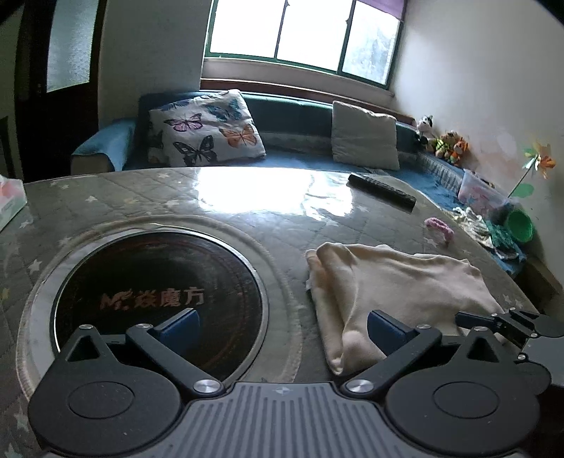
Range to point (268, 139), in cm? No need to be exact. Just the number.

174

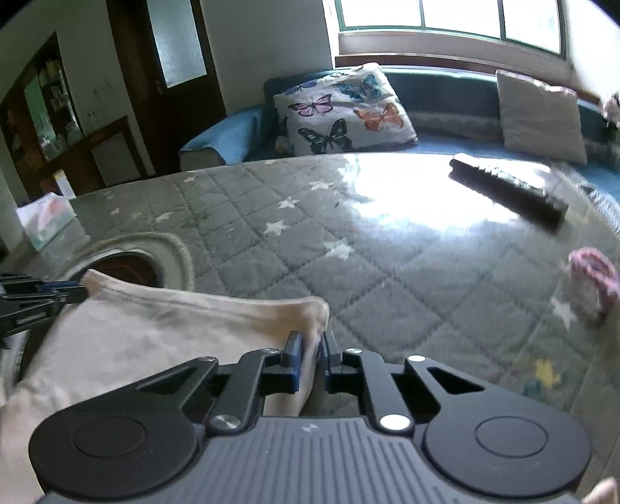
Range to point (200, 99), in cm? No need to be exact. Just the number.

185

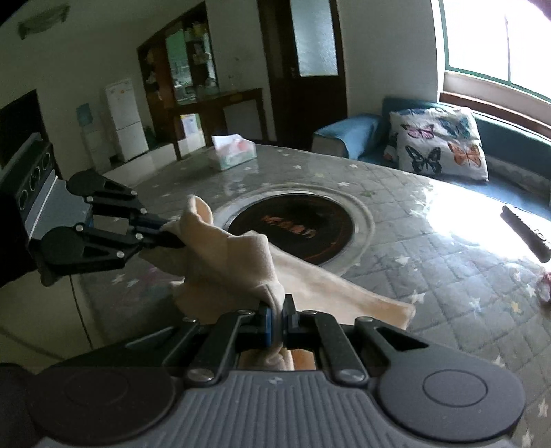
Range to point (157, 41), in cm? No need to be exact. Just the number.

301

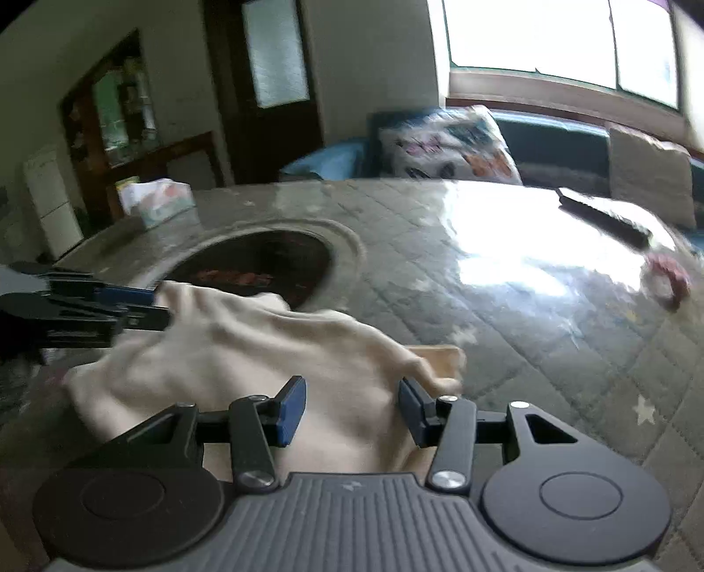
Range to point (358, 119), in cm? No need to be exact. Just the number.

182

